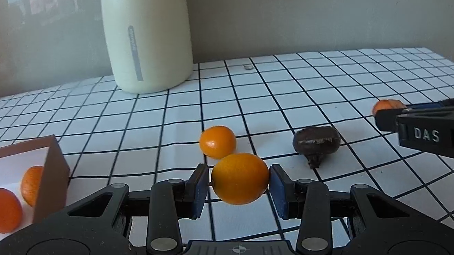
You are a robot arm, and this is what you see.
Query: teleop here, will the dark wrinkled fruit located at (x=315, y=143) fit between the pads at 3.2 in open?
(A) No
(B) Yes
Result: B
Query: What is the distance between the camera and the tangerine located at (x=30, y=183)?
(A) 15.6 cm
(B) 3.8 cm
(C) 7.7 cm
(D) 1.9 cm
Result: A
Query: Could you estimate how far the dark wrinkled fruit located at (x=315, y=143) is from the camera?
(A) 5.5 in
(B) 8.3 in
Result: B
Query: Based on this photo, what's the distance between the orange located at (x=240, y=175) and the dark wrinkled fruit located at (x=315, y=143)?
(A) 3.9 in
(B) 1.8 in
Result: A
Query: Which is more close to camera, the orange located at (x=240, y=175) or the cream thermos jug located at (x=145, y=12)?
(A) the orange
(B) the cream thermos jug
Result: A
